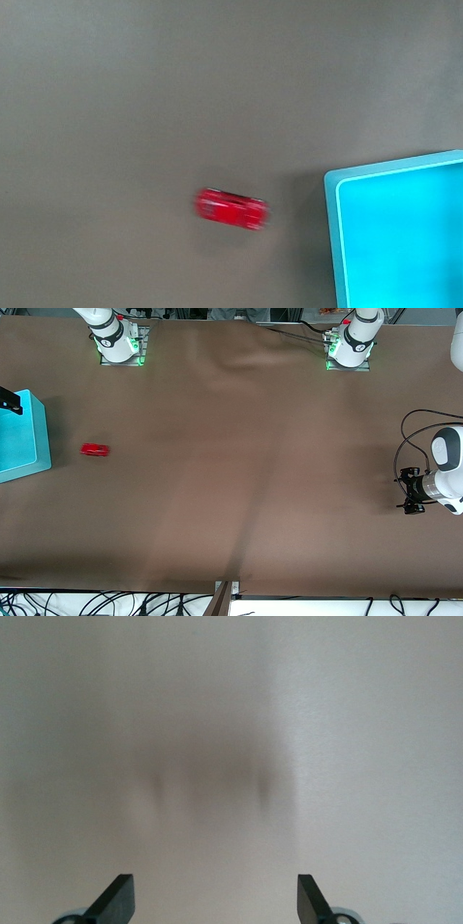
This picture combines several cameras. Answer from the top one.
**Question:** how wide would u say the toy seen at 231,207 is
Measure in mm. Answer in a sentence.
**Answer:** The span of the toy seen at 231,207 from edge to edge is 46 mm.

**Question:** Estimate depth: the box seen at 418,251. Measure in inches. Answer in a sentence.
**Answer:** From the viewpoint of this photo, the box seen at 418,251 is 24.6 in away.

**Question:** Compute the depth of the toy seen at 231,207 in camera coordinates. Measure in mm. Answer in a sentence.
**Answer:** The depth of the toy seen at 231,207 is 565 mm.

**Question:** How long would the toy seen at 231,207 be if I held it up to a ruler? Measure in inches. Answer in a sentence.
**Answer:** The estimate for the length of the toy seen at 231,207 is 4.5 in.

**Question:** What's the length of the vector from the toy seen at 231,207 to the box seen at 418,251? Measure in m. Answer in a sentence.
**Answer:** Taking depth into account, the toy seen at 231,207 and the box seen at 418,251 are 0.324 m apart.

